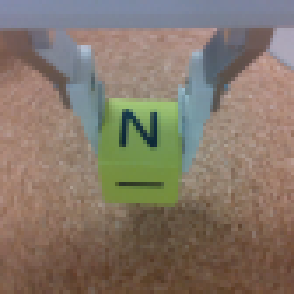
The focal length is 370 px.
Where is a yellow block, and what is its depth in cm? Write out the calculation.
Location: (141, 152)
Endpoints: (99, 152), (180, 152)
Size in pixels = 180 - 99 = 81 px
Actual size ≈ 3.5 cm
Distance = focal length · actual size / size in pixels = 370 · 3.5 / 81 = 16.0 cm
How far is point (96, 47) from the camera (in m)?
0.316
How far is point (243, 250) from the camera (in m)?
0.198
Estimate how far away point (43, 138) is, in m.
0.255
